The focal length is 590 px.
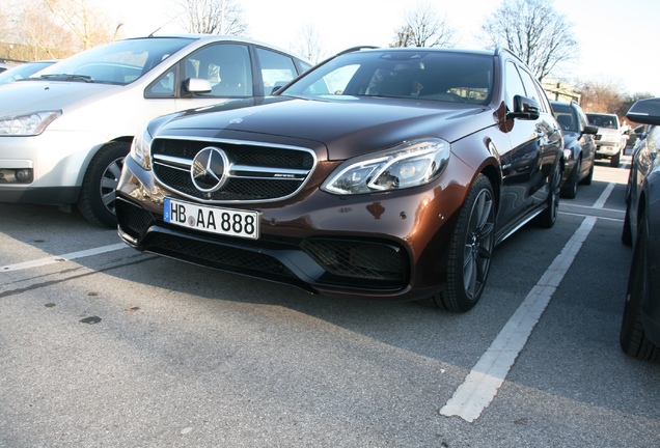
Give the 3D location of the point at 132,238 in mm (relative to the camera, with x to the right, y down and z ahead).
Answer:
(-1105, 78, 3271)

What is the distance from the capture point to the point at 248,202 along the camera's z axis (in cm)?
275

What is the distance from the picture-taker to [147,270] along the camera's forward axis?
11.9ft

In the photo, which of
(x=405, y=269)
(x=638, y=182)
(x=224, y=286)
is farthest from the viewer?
(x=638, y=182)

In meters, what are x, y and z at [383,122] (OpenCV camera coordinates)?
(0.27, -0.51, 2.94)

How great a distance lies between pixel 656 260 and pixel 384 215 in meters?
1.11

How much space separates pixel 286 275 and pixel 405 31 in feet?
138

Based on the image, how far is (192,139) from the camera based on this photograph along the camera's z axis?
297 centimetres

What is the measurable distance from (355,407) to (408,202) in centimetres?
94

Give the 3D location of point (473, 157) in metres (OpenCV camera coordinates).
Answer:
(0.75, -0.35, 3.06)

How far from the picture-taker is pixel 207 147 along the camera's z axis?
2.90 m

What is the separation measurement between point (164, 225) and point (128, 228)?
0.44 metres

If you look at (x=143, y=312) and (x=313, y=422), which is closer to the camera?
(x=313, y=422)

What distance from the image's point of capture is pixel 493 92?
382 centimetres

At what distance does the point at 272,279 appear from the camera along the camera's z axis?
2732 mm

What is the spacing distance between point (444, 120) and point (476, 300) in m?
1.02

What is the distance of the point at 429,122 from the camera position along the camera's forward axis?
9.91ft

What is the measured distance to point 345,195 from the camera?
265cm

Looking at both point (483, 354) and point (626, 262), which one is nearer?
point (483, 354)

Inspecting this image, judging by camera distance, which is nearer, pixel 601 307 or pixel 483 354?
pixel 483 354

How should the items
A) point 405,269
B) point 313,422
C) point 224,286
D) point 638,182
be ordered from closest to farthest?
point 313,422 < point 405,269 < point 224,286 < point 638,182

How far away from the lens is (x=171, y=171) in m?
3.06

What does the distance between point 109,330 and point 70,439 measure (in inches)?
35.1
